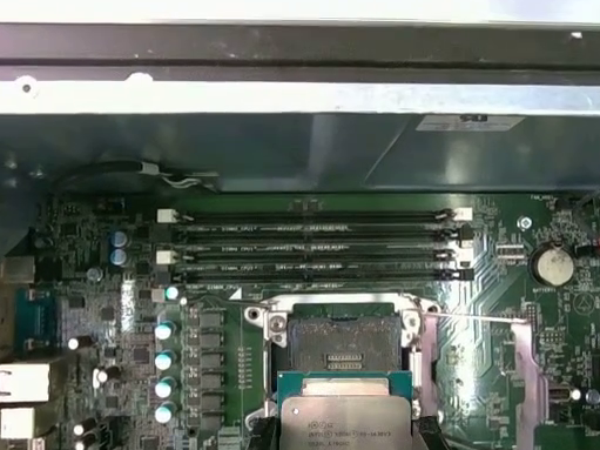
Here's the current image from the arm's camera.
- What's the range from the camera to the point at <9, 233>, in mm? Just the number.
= 189
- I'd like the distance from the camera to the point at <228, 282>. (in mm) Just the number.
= 244
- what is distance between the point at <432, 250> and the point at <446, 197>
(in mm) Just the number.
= 30
